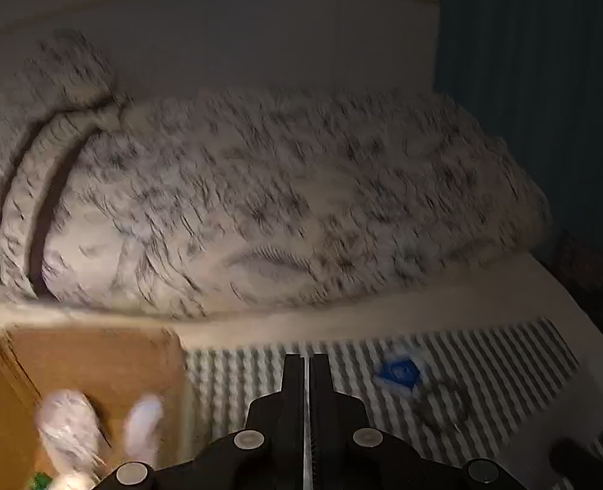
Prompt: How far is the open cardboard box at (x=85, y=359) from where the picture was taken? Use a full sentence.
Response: Seen from the camera, the open cardboard box at (x=85, y=359) lies at a depth of 32.5 cm.

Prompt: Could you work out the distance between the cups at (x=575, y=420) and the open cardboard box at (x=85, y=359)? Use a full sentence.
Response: The estimated distance from the open cardboard box at (x=85, y=359) to the cups at (x=575, y=420) is 40.2 cm.

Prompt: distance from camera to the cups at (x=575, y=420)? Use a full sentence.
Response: The depth at the cups at (x=575, y=420) is 11.7 cm.

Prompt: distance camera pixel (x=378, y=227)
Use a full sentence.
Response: From the viewpoint of this photo, pixel (x=378, y=227) is 57.4 cm away.

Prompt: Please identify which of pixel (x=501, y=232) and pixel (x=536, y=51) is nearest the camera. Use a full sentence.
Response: Comparing pixel (x=501, y=232) with pixel (x=536, y=51), the nearer to the camera is pixel (x=501, y=232).

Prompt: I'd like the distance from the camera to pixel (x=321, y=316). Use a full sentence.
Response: Measured from the camera, pixel (x=321, y=316) is 55.6 cm away.

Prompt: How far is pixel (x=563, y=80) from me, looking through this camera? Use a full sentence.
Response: The depth of pixel (x=563, y=80) is 114.0 cm.

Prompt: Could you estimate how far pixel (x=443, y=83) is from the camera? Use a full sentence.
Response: From where the picture was taken, pixel (x=443, y=83) is about 116.3 cm away.

